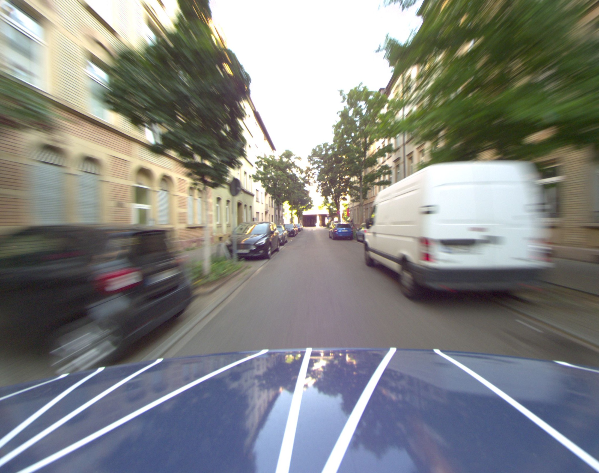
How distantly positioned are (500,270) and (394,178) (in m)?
22.2

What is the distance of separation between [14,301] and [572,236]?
12.5 metres

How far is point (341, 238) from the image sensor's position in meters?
20.5

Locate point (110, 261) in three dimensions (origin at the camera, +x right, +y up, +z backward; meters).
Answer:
(-2.04, -0.27, -2.81)

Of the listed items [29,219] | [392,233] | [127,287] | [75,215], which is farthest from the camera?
[75,215]

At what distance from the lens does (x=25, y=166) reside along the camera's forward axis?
19.6 ft

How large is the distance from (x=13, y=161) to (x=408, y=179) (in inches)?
866

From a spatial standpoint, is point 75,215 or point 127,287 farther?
point 75,215

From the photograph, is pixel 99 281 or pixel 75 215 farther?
pixel 75 215

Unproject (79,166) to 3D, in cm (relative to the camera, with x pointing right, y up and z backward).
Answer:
(-642, 205, -747)

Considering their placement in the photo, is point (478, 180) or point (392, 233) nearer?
point (478, 180)

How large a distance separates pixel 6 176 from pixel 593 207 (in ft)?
49.8

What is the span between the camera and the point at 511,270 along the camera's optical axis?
3753 millimetres

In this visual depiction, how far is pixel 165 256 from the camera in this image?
11.8 ft

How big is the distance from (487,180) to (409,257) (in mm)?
1736

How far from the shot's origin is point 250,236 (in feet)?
35.8

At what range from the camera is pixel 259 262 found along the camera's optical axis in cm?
1053

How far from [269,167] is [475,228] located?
20327 mm

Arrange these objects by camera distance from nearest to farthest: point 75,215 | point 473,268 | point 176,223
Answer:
1. point 473,268
2. point 75,215
3. point 176,223

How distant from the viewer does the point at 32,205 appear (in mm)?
6329

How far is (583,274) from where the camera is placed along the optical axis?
6.78 m

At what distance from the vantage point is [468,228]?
3744 millimetres

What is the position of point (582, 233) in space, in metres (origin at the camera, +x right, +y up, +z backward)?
(8.59, 0.11, -7.16)
